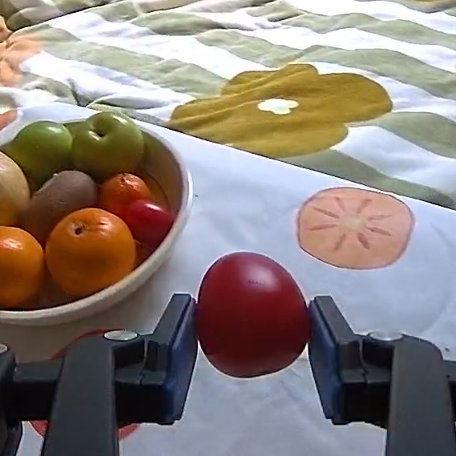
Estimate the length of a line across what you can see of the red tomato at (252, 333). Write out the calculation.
True span ≈ 3.0 cm
Edges: (252, 253), (252, 377)
Apparent span = 377 − 253 = 124 px
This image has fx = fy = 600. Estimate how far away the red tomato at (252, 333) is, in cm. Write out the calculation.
Depth = focal length × true span / apparent span = 600 × 3.0 / 124 = 14.5 cm
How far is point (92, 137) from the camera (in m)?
0.41
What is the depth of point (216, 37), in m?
1.02
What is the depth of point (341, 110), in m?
0.80
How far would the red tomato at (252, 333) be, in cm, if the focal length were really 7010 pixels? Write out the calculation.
Depth = focal length × true span / apparent span = 7010 × 3.0 / 124 = 169.6 cm
